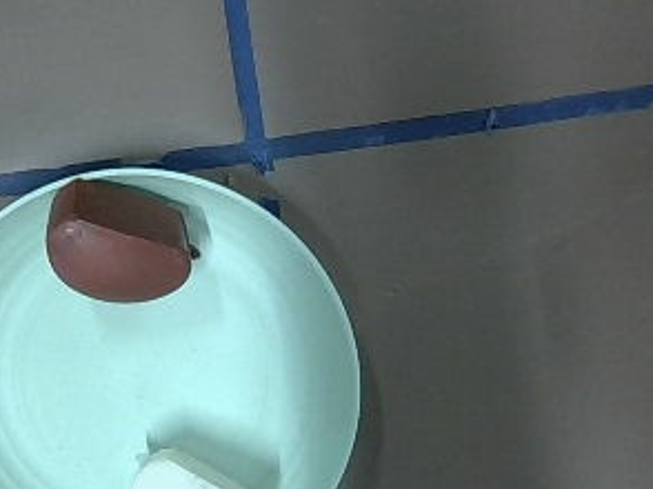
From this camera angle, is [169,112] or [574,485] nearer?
[169,112]

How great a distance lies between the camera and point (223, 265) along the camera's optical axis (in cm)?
47.0

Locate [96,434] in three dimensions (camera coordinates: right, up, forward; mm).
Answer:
(-108, -89, 477)

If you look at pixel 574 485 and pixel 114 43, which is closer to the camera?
pixel 114 43

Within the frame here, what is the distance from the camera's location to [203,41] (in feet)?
1.518

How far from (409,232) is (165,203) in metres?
0.113

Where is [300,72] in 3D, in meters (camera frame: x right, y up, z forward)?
(-0.012, 0.078, 0.466)

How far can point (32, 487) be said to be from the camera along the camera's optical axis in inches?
18.73

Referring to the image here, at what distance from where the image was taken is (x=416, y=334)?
0.484 metres

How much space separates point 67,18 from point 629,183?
0.869 ft

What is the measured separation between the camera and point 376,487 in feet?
1.615

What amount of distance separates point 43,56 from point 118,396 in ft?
0.525

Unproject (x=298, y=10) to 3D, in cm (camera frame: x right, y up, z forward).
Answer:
(-1.3, 10.5, 46.3)

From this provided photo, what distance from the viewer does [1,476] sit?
472 millimetres

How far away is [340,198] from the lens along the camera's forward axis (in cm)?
47.4

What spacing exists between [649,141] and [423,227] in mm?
108

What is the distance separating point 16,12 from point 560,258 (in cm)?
27.1

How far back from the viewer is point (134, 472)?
48.1 centimetres

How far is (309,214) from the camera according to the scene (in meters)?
0.475

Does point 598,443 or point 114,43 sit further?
point 598,443

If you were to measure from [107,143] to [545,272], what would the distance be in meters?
0.210
